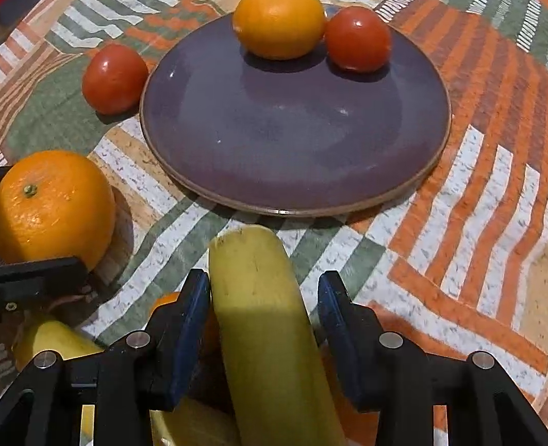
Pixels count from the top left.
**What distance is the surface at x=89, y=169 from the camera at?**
Its depth is about 5 in.

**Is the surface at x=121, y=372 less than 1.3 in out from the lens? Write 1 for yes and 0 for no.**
0

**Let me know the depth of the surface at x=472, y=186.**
Close to 6 in.

